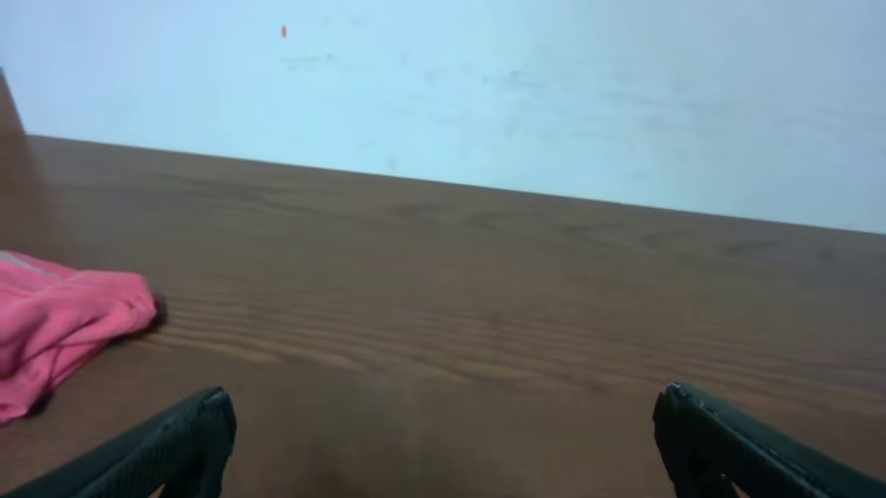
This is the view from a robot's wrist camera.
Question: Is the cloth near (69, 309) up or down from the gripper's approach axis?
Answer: down

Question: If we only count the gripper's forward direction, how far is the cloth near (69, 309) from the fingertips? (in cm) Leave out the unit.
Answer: 16.7

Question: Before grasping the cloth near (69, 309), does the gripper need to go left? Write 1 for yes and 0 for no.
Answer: 1

